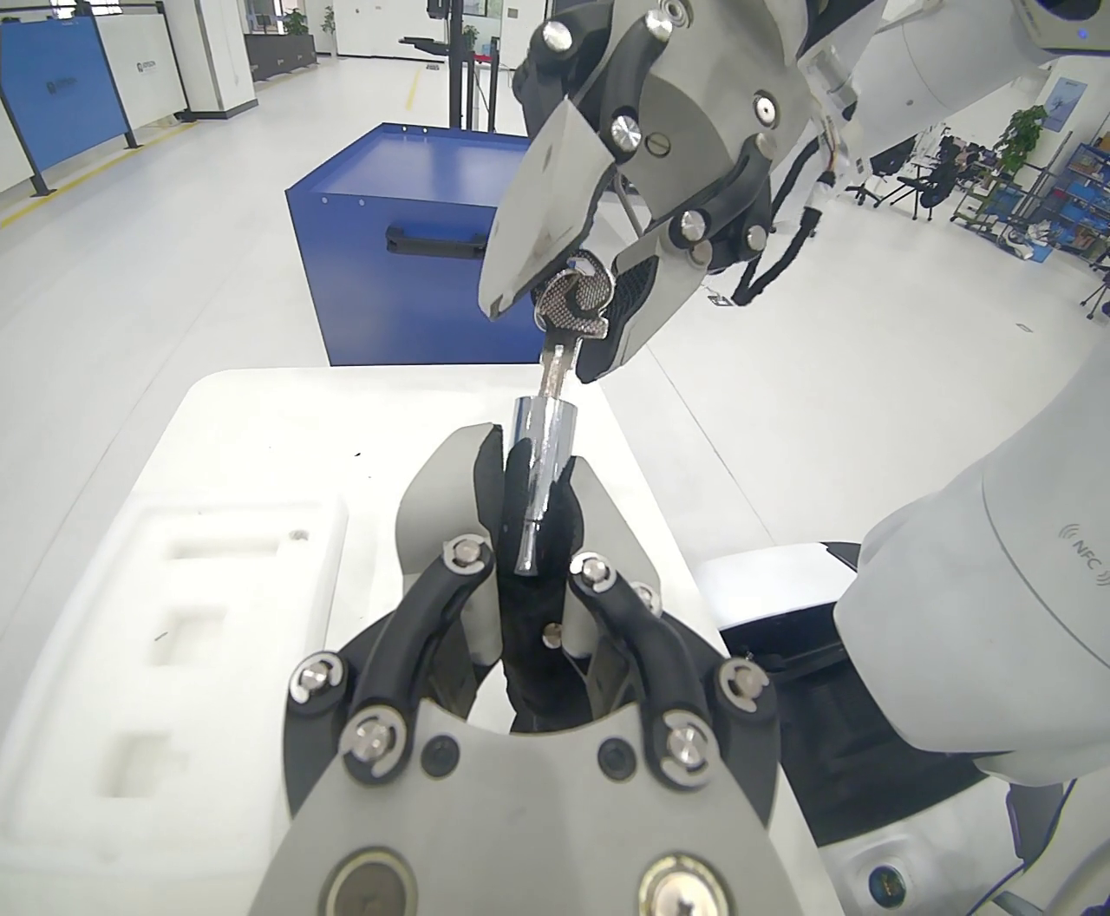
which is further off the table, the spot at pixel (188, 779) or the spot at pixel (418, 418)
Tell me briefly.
It's the spot at pixel (188, 779).
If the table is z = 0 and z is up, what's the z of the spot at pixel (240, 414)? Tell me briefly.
Its height is 0.0 cm.
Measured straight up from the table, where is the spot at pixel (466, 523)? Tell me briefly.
Its height is 29.4 cm.
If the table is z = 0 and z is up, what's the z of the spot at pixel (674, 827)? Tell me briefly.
It's 31.1 cm up.
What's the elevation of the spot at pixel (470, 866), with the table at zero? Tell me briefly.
It's 30.9 cm up.
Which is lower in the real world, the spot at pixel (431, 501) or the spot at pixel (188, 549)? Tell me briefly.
The spot at pixel (188, 549) is lower.
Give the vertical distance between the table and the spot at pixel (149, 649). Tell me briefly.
Its height is 2.4 cm.
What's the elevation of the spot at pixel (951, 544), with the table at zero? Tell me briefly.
Its height is 16.4 cm.
